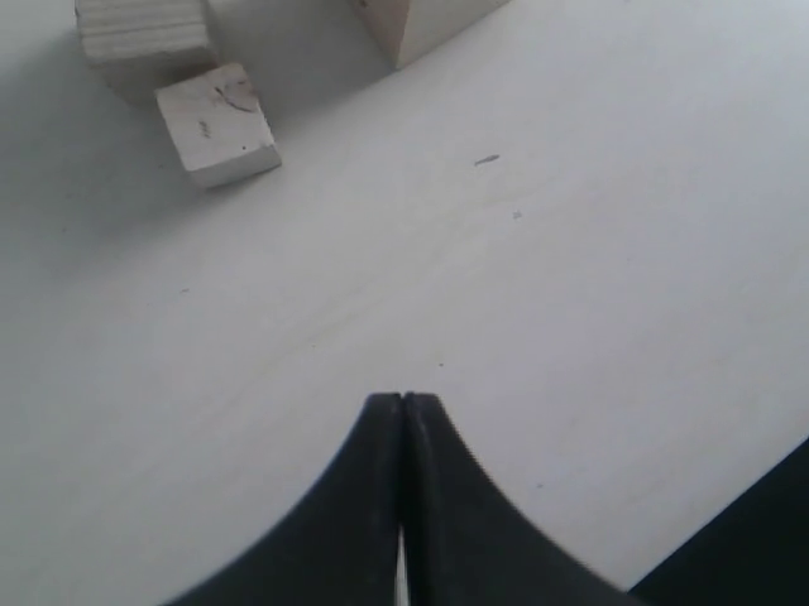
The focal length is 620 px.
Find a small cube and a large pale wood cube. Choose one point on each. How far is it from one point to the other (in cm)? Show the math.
Small cube: pixel (211, 110), depth: about 27.2 cm
Large pale wood cube: pixel (408, 28), depth: about 27.5 cm
Offset across the image: about 9.3 cm
Depth offset = 27.5 - 27.2 = 0.3 cm
Total distance = sqrt(offset across the image^2 + depth offset^2) = sqrt(9.3^2 + 0.3^2) = 9.3 cm
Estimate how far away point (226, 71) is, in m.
0.27
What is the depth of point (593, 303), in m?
0.32
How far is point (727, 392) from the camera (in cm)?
32.6
